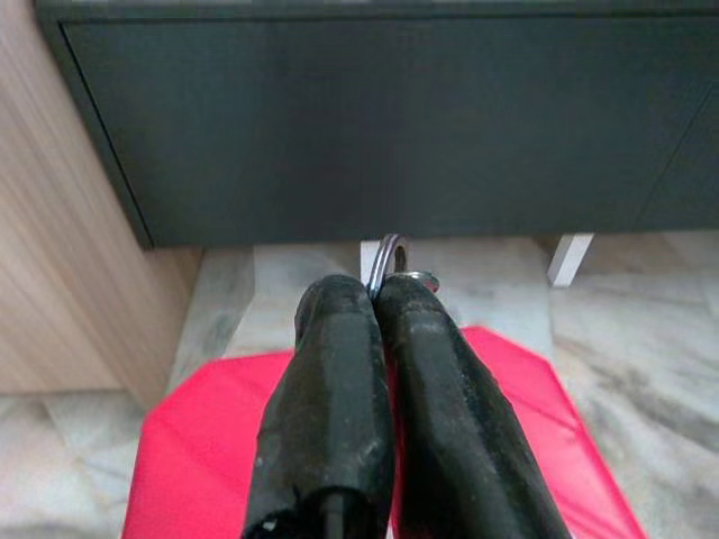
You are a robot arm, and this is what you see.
[INFO] distant one of the spot at (643,217), the spot at (72,302): The spot at (643,217).
[INFO] the spot at (439,106) camera depth: 56.3 cm.
[INFO] depth at the spot at (209,157): 59.5 cm.
[INFO] the spot at (33,151)-to-spot at (18,451) depth gap: 23.1 cm.
[INFO] the spot at (460,28) distance from viewpoint: 49.7 cm.
